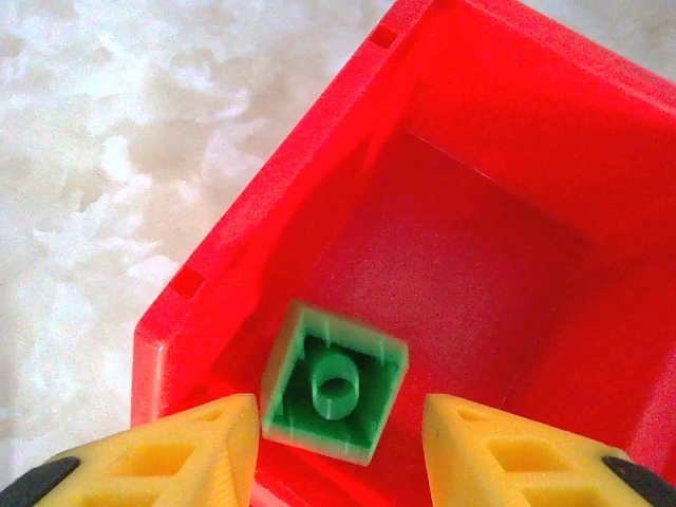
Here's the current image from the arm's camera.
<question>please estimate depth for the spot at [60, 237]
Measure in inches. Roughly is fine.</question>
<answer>7 inches.</answer>
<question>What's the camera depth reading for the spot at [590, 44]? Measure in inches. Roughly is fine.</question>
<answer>5 inches.</answer>
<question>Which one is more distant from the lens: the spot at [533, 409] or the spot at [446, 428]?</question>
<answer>The spot at [533, 409].</answer>
